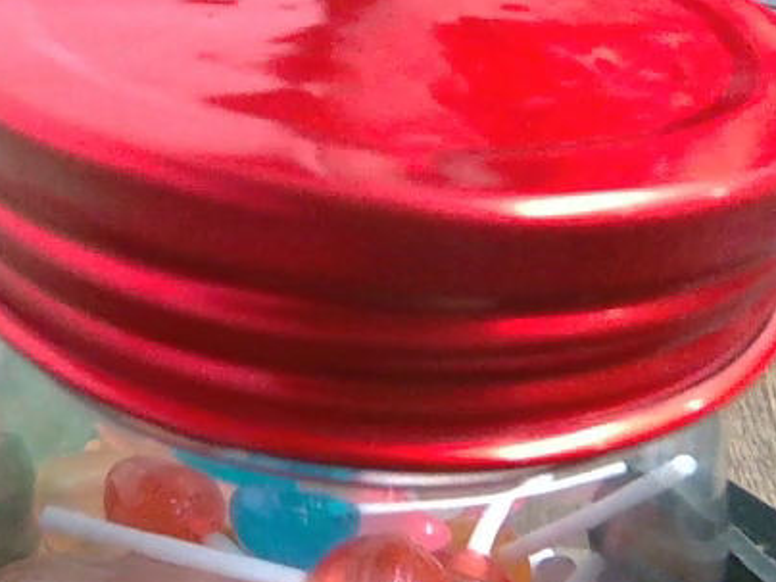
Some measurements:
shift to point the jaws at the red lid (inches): right 0.0, up 2.2
